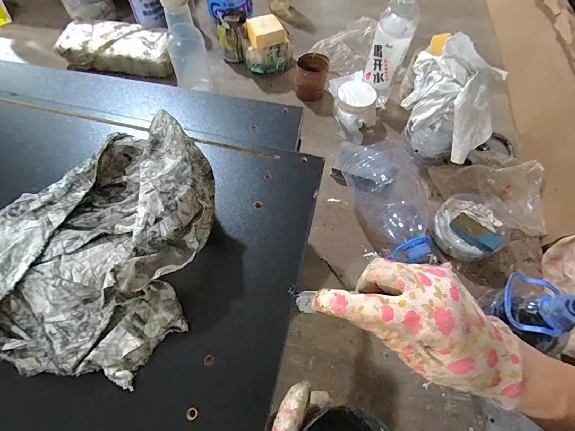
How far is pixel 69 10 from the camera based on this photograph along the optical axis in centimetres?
73.0

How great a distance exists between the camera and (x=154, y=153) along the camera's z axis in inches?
9.36

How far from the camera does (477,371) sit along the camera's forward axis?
20.1 centimetres

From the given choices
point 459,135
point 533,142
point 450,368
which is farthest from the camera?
point 533,142

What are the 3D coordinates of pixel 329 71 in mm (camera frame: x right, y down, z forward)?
(96, -328, 714)

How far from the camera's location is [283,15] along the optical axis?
820mm

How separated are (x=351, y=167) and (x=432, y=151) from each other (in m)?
0.160

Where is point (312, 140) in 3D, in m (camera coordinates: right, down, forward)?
(0.049, -0.147, 0.615)

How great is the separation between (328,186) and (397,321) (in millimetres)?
386

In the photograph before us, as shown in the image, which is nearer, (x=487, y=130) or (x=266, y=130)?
(x=266, y=130)

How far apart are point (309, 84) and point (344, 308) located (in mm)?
526

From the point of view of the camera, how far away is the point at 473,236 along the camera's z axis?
46.9 cm

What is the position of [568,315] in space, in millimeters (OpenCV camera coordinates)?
(294, 105, 329)

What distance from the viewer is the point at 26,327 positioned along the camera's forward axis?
21.4 cm

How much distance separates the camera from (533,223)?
0.535 m

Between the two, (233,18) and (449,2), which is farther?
(449,2)

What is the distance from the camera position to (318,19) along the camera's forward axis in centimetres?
81.5

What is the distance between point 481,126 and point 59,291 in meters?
0.584

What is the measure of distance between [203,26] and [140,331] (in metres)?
0.794

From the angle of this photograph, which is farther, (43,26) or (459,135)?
(43,26)

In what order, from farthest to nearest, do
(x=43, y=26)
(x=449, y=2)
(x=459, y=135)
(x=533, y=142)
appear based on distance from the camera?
1. (x=449, y=2)
2. (x=43, y=26)
3. (x=533, y=142)
4. (x=459, y=135)

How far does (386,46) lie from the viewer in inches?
21.48

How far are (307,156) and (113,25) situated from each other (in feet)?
2.139
